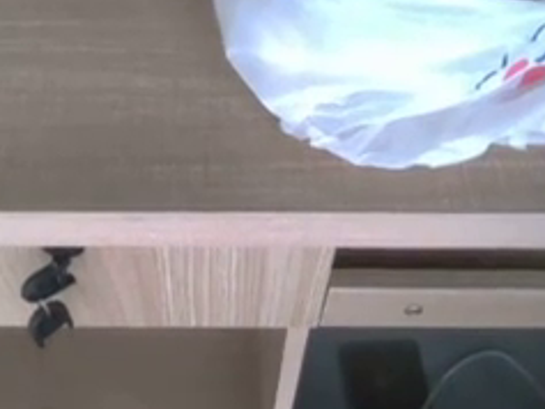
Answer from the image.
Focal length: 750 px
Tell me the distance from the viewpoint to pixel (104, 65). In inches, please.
16.0
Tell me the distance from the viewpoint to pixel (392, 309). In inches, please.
18.6
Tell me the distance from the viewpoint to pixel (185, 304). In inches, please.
17.8
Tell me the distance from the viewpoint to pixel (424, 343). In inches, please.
42.8
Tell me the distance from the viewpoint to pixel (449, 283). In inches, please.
18.1
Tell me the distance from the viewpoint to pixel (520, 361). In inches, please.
42.3
